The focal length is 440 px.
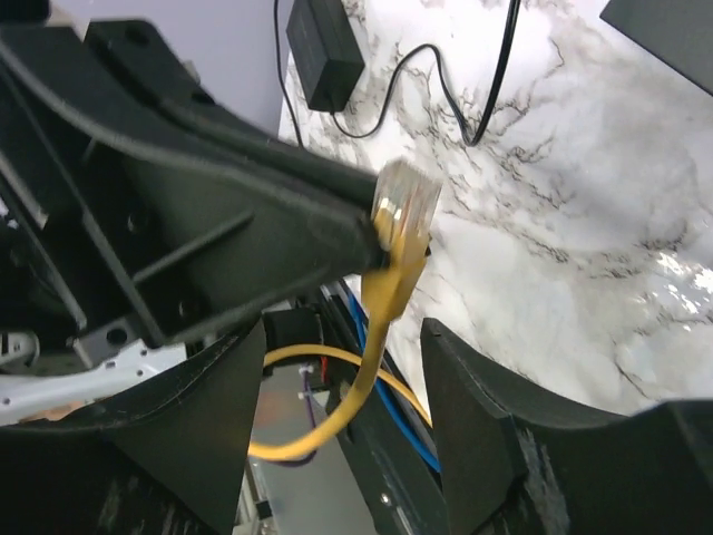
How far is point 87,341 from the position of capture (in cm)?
12.9

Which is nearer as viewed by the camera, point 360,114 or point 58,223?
point 58,223

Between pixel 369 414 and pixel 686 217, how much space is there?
314 mm

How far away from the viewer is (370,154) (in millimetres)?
381

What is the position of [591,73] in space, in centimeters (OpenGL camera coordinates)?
(10.6, 9.0, -19.8)

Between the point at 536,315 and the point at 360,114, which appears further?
the point at 360,114

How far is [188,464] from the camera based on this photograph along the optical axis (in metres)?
0.08

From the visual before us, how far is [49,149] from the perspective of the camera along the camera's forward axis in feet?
0.41

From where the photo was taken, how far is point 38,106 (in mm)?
123

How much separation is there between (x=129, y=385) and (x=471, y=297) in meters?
0.32

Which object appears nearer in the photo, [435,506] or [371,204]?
[371,204]

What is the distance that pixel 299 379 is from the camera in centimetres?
58.5

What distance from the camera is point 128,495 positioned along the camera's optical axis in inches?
2.41

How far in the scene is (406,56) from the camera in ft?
1.06

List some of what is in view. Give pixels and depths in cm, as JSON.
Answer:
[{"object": "yellow plug", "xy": [403, 205], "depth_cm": 8.9}]

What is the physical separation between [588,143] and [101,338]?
21.3 cm

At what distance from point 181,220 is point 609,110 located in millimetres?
184

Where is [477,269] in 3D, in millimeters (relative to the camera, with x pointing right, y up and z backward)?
(74, 0, -275)
